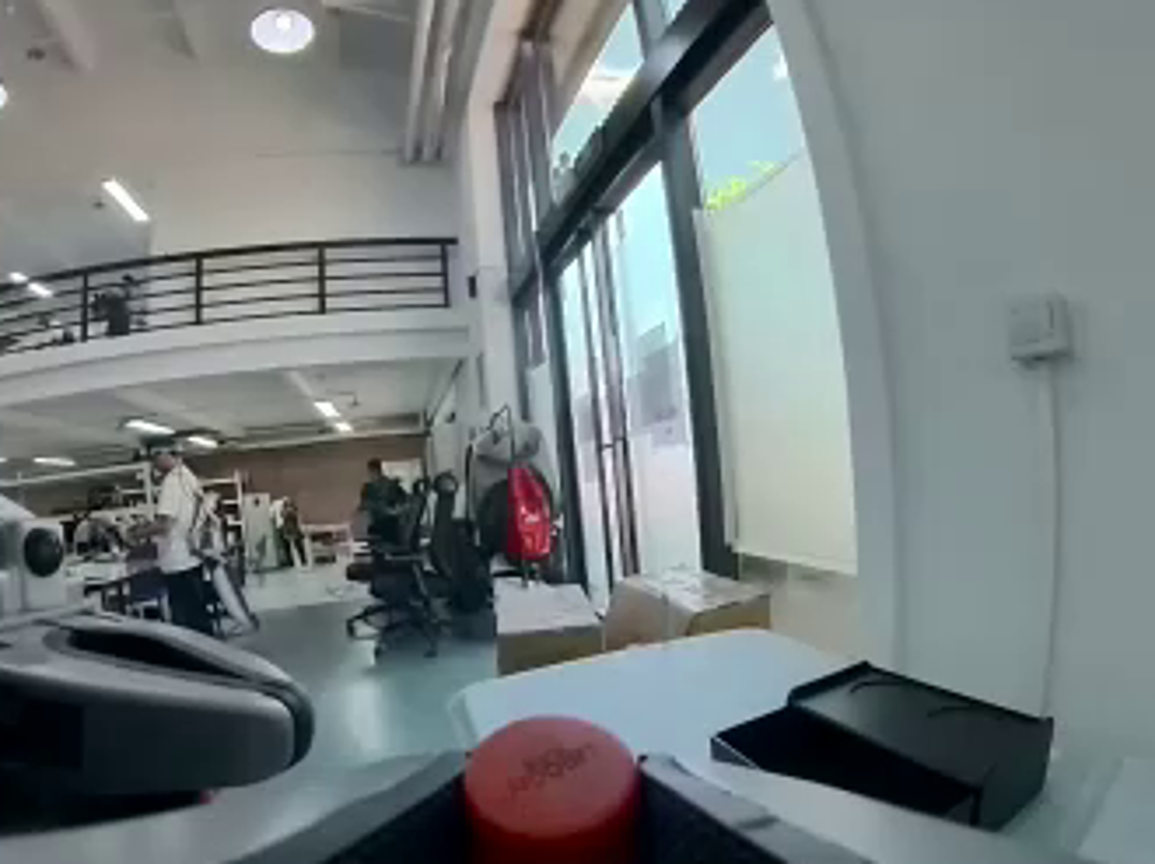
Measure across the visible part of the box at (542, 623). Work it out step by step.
Real size ~ 28.7 cm
Opposite edges: (494, 628), (599, 619)
Size in pixels = sqrt((599 - 494)**2 + (628 - 619)**2) = 105 px
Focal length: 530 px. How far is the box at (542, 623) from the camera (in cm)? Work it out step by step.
Depth = focal length * real size / size in pixels = 530 * 28.7 / 105 = 144.9 cm
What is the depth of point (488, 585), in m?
3.600
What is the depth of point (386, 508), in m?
4.031
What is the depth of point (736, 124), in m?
1.587
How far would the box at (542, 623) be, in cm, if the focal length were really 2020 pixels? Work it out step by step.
Depth = focal length * real size / size in pixels = 2020 * 28.7 / 105 = 552.1 cm
